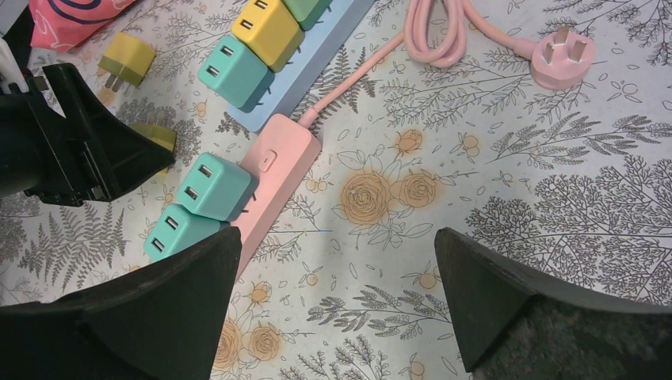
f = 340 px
How wide is the yellow plug at pixel (129, 55), for grasping purposes?
1) 7.2 centimetres 2) 4.6 centimetres
2
Could you estimate how far the pink power strip at pixel (278, 160) is from the camera?
1) 17.0 centimetres 2) 42.7 centimetres 3) 10.8 centimetres 4) 27.0 centimetres
4
Which is closer: the yellow plug at pixel (129, 55), the blue power strip at pixel (341, 17)?
1) the blue power strip 2) the yellow plug
1
